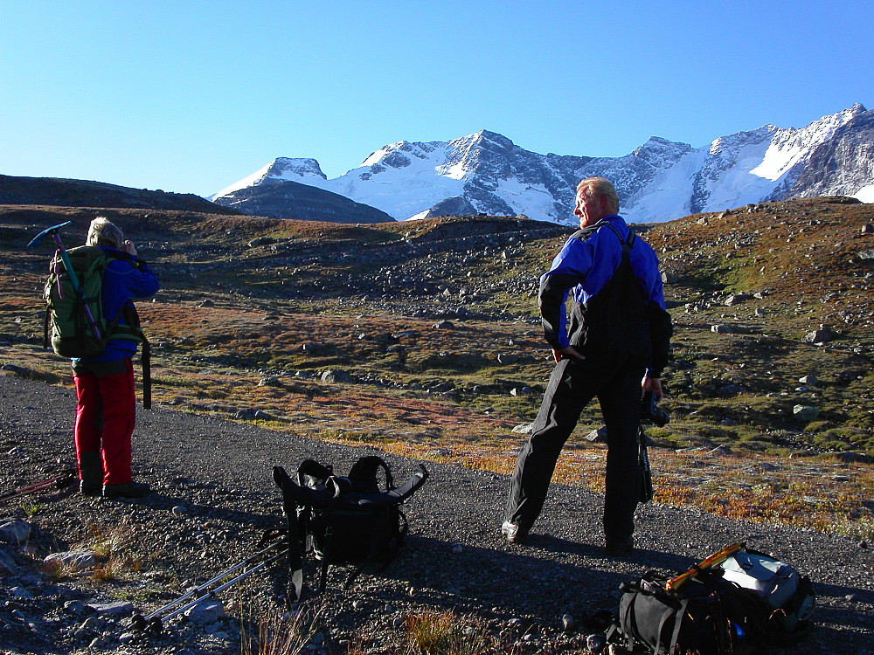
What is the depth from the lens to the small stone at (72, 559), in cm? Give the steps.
Edge pixels: (42, 564), (96, 558)
Real size across the line of sight ~ 33.9 cm
Size in the image = sqrt((96 - 42)**2 + (564 - 558)**2) = 54 px
Focal length ~ 660 px
Distance from the camera = focal length * real size / size in the image = 660 * 33.9 / 54 = 414.3 cm
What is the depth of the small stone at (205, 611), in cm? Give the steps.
Edge pixels: (188, 621), (221, 603)
Real size across the line of sight ~ 19.7 cm
Size in the image = sqrt((221 - 188)**2 + (621 - 603)**2) = 38 px
Distance from the camera = focal length * real size / size in the image = 660 * 19.7 / 38 = 342.2 cm
